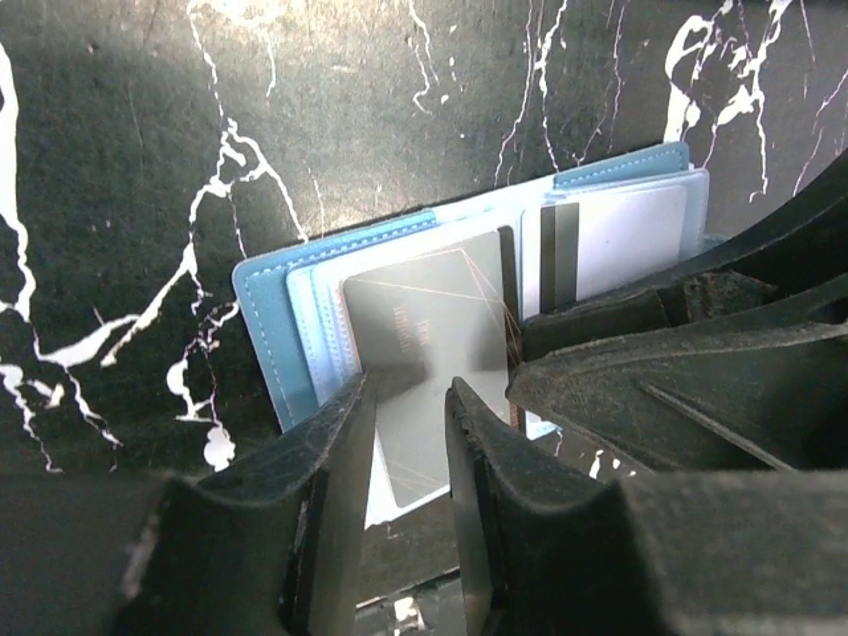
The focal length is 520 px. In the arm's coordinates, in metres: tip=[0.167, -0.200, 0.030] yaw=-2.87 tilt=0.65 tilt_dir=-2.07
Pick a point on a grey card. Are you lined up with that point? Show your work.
Grey card: at (424, 319)
Where the gripper would land if it went straight down: (396, 375)
Error right in the image ~ 0.010 m
Error up in the image ~ 0.016 m
Image right, in the arm's axes = (cos(yaw), sin(yaw)) = (cos(-2.87), sin(-2.87)) = (-0.963, -0.268)
Image up, in the arm's axes = (-sin(yaw), cos(yaw)) = (0.268, -0.963)
Move = error right * image right + error up * image up = 0.010 * (-0.963, -0.268) + 0.016 * (0.268, -0.963) = (-0.005, -0.018) m
Target = tip + move = (0.167, -0.200) + (-0.005, -0.018) = (0.162, -0.218) m
Distance to move = sqrt((-0.005)**2 + (-0.018)**2) = 0.019 m
Lined up (within 0.02 m)? 0.019 < 0.02, so yes
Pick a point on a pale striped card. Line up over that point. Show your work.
Pale striped card: at (623, 239)
Where the gripper would land if it went straight down: (396, 375)
Error right in the image ~ 0.082 m
Error up in the image ~ 0.033 m
Image right, in the arm's axes = (cos(yaw), sin(yaw)) = (cos(-2.87), sin(-2.87)) = (-0.963, -0.268)
Image up, in the arm's axes = (-sin(yaw), cos(yaw)) = (0.268, -0.963)
Move = error right * image right + error up * image up = 0.082 * (-0.963, -0.268) + 0.033 * (0.268, -0.963) = (-0.070, -0.054) m
Target = tip + move = (0.167, -0.200) + (-0.070, -0.054) = (0.097, -0.254) m
Distance to move = sqrt((-0.070)**2 + (-0.054)**2) = 0.088 m
Lined up to begin with (within 0.02 m)? 0.088 >= 0.02, so no
